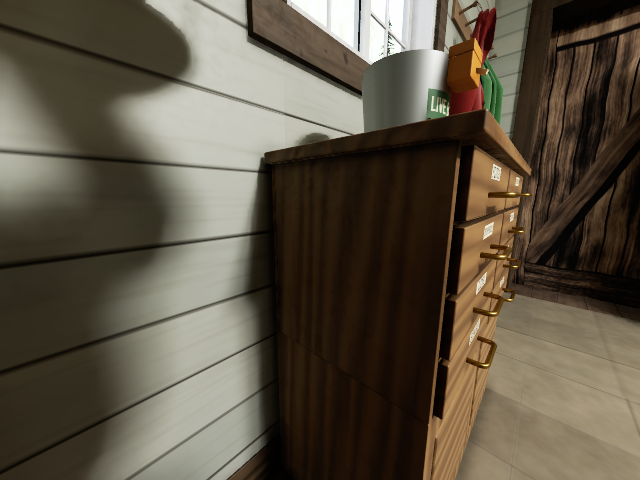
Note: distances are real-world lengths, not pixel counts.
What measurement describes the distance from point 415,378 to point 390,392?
0.06 metres

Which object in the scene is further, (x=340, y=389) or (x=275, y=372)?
(x=275, y=372)

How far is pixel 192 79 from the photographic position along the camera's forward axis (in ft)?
1.40

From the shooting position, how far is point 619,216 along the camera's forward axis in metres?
1.67

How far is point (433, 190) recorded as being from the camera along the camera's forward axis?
1.054ft

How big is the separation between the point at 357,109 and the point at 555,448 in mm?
1256

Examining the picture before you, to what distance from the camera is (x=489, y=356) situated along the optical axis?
468 millimetres

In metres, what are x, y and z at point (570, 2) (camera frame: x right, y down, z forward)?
(1.620, -1.536, 1.549)

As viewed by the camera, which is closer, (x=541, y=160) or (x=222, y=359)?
(x=222, y=359)

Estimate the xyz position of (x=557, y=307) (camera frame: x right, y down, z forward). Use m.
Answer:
(1.708, 0.485, 1.723)

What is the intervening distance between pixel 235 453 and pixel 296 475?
0.649ft

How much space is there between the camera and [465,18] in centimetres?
133.6

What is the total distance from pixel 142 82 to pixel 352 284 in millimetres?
476

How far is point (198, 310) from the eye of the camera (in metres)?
0.49

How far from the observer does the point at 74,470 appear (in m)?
0.38

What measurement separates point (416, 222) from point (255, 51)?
19.23 inches

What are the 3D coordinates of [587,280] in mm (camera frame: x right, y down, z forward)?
(2033, 308, 1820)

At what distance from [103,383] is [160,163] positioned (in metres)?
0.37

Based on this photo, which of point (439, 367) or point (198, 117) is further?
point (198, 117)

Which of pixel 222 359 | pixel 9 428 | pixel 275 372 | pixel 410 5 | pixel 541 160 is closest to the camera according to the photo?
pixel 9 428

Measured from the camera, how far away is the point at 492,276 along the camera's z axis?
0.58 meters

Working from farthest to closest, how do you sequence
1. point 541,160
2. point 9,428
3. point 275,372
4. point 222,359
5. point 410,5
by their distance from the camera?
point 541,160 → point 410,5 → point 275,372 → point 222,359 → point 9,428

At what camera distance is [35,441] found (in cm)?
34.3
